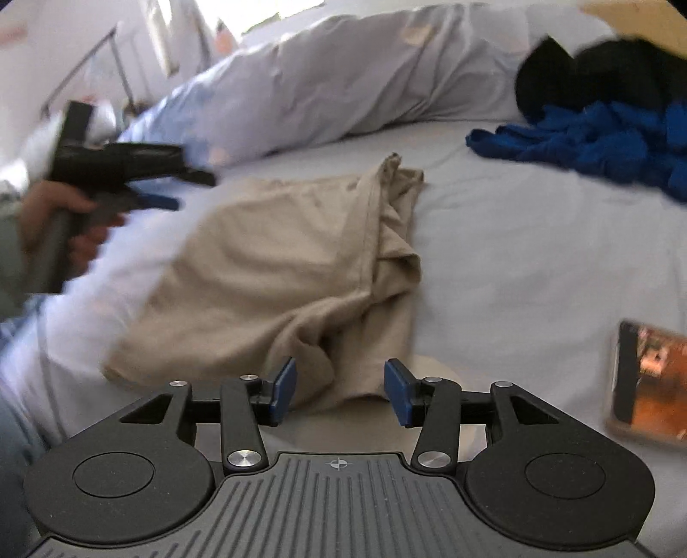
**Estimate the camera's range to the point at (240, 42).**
Approximately 106.8 centimetres.

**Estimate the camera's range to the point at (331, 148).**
Approximately 62.2 centimetres.

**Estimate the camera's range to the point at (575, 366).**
Approximately 14.5 centimetres.

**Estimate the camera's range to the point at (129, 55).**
Approximately 111.4 centimetres.

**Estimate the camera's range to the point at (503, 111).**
Approximately 54.5 centimetres.

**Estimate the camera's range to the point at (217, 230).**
Approximately 31.1 centimetres.

